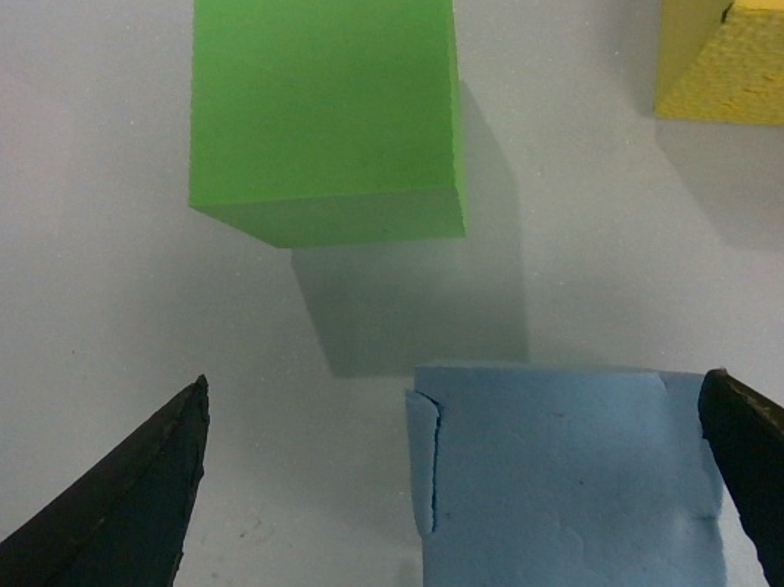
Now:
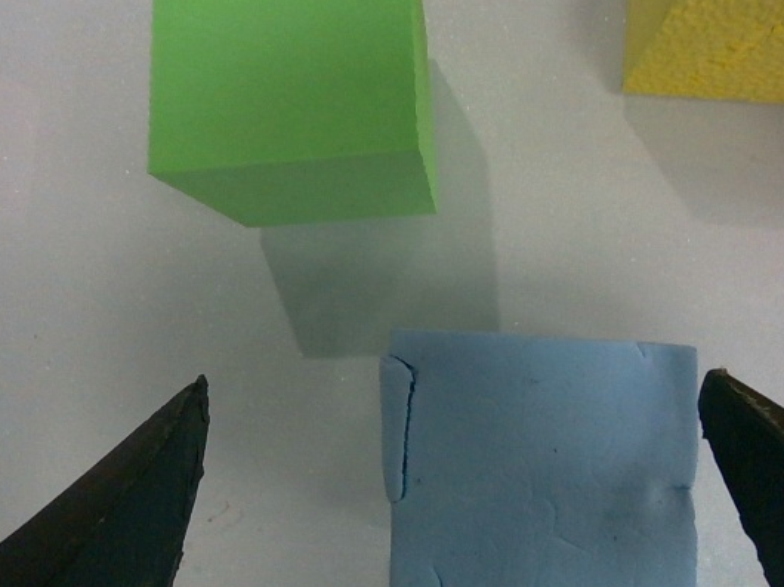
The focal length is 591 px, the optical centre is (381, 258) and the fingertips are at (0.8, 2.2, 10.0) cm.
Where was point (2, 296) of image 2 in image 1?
[40, 311]
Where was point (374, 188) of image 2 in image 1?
[408, 217]
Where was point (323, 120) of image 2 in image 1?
[360, 156]
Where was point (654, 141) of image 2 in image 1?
[686, 165]
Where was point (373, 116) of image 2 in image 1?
[410, 153]
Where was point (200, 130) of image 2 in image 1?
[240, 165]
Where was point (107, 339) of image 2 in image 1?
[141, 354]
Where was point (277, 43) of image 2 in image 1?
[314, 79]
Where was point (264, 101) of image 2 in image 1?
[301, 136]
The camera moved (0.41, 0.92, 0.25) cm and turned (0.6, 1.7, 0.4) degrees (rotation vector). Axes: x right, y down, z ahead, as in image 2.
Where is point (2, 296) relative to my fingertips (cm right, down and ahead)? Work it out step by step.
In image 1: (40, 311)
Lens distortion: small
Without the rotation = (40, 311) rotated by (-0.6, -1.7, -0.4) degrees = (16, 321)
Parallax in y = 321 − 296 = 25 px
Pixels from centre = 321 − 258 = 63 px
Depth = (focal length × move down − pixels from centre × move ahead) / parallax = (591 × 0.92 − 63 × 0.25) / 25 = (543.72 − 15.75) / 25 = 527.97 / 25 = 21.1 cm
Right of the camera ≈ -13.7 cm
Down from the camera ≈ 1.4 cm
From the fingertips = (right, down, depth) − fingertips = (-13.7, 1.4, 21.1) − (0.8, 2.2, 10.0) = (-14.5, -0.8, 11.1) cm
Between the fingers? no
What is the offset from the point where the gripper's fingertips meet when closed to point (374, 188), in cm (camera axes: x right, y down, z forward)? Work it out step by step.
In image 1: (408, 217)
Lens distortion: small
Without the rotation = (408, 217) rotated by (-0.6, -1.7, -0.4) degrees = (390, 223)
Parallax in y = 223 − 188 = 35 px
Pixels from centre = 223 − 258 = -35 px
Depth = (focal length × move down − pixels from centre × move ahead) / parallax = (591 × 0.92 − (-35) × 0.25) / 35 = (543.72 − (-8.75)) / 35 = 552.47 / 35 = 15.8 cm
Right of the camera = (x − centre x) × depth / focal length = (374 − 381) × 15.8 / 591 = -0.2 cm
Down from the camera = (y − centre y) × depth / focal length = (188 − 258) × 15.8 / 591 = -1.9 cm
From the fingertips = (right, down, depth) − fingertips = (-0.2, -1.9, 15.8) − (0.8, 2.2, 10.0) = (-1.0, -4.1, 5.8) cm
Between the fingers? no
